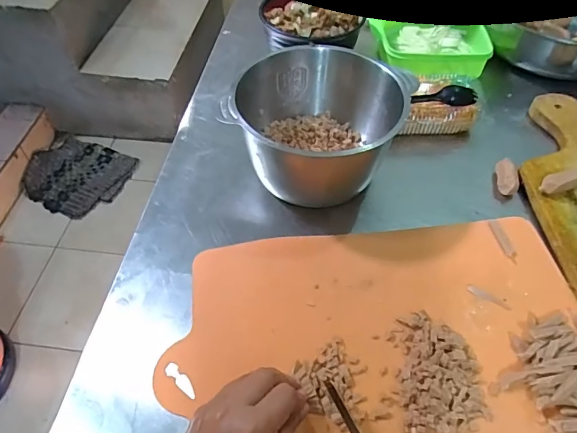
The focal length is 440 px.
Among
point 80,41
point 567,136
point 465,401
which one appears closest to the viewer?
point 465,401

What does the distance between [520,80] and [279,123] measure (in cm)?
37.3

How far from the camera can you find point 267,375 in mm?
309

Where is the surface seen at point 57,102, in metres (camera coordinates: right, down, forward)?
(-0.810, -0.398, 1.543)

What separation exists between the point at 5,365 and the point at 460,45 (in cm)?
120.7

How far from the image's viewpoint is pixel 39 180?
1.487m

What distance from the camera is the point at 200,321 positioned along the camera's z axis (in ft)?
1.280

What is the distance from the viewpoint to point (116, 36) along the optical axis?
1.555 meters

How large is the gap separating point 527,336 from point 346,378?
162mm

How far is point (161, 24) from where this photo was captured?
5.225ft

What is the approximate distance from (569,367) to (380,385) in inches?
5.74

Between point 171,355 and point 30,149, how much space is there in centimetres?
141.8

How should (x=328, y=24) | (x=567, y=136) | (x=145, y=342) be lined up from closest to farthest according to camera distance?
1. (x=145, y=342)
2. (x=567, y=136)
3. (x=328, y=24)

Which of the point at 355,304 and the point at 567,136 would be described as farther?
the point at 567,136

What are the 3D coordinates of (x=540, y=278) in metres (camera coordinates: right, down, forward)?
(0.238, 0.059, 0.416)

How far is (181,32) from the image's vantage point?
1.569m

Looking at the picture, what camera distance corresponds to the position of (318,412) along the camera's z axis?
33.9cm

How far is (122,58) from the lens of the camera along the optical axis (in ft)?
4.792

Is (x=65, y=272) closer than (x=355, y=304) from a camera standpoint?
No

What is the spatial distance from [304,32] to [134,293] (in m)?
0.393

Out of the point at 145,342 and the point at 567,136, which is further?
the point at 567,136

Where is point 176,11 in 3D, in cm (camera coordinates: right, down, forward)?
(-42.1, -76.9, 165.4)

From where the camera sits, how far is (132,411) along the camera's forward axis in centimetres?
34.3
